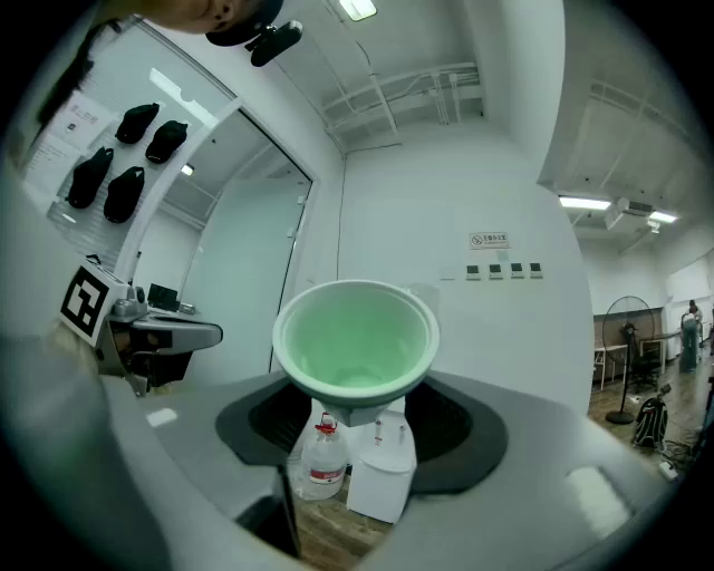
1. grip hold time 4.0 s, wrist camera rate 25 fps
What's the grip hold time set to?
The grip hold time is 4.0 s.
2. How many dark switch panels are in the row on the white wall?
Four panels
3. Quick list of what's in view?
A green cup or bowl in the gripper, a clear plastic jug, a white bin-like container, a black-and-white marker, a glass door, wall switches, a sign and a standing fan.
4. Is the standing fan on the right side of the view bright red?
No, the standing fan is black.
5. What's the distance from my viewpoint to the cup @ (355, 345) in centimetres? Just the number.
10.8
